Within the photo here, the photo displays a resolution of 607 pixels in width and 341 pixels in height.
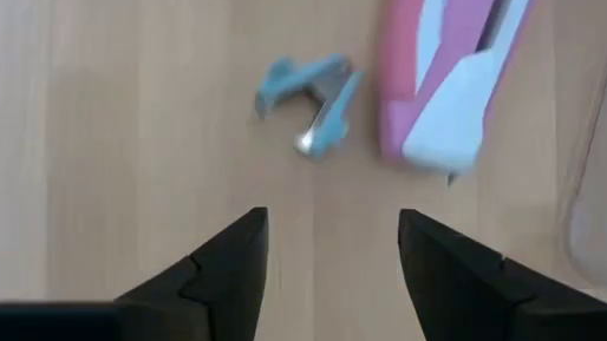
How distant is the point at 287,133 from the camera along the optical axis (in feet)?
0.685

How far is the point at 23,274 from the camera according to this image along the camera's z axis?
0.199 m

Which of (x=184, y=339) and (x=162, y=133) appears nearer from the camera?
(x=184, y=339)

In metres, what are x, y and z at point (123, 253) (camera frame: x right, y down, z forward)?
(-0.095, 0.044, 0.203)

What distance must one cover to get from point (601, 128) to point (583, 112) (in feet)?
0.046

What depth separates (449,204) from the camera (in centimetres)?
21.6

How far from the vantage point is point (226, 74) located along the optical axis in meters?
0.206

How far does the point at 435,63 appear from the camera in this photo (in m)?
0.179

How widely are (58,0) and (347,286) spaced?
0.720ft

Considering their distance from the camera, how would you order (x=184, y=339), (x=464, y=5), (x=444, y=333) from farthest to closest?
1. (x=464, y=5)
2. (x=444, y=333)
3. (x=184, y=339)

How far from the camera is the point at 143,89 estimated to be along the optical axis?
0.203m

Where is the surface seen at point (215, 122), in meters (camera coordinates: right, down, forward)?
(-0.047, -0.026, 0.206)

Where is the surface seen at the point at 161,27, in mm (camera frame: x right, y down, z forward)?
(-77, -77, 204)

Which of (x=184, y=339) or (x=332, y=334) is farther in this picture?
(x=332, y=334)

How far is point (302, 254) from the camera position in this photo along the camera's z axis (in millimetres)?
210

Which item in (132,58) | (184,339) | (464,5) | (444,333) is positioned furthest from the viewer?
(132,58)

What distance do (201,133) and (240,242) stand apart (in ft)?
0.448

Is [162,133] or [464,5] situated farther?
[162,133]

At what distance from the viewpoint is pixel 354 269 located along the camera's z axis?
212mm

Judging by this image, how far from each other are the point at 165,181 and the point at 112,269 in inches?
2.14

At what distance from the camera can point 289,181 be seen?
209 mm

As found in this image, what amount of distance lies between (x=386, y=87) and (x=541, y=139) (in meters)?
0.102
